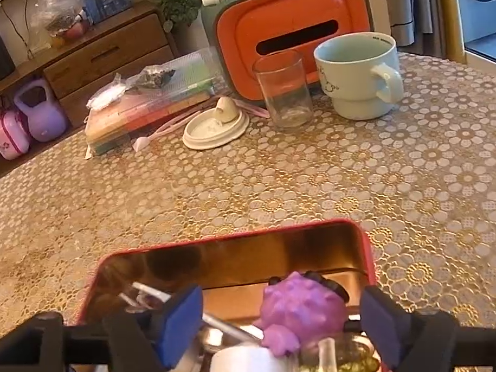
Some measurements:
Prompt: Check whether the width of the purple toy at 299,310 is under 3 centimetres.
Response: no

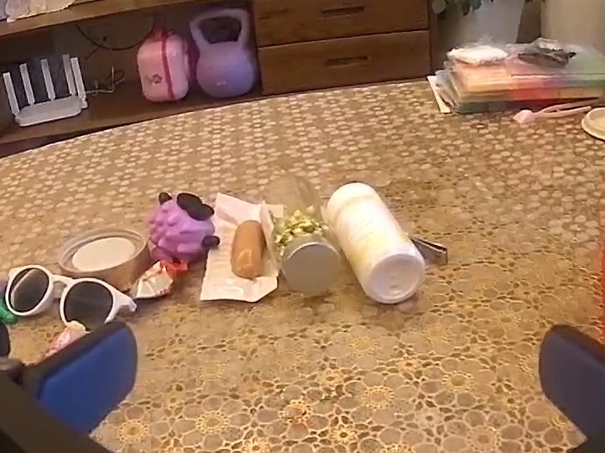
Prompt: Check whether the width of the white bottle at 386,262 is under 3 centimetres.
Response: no

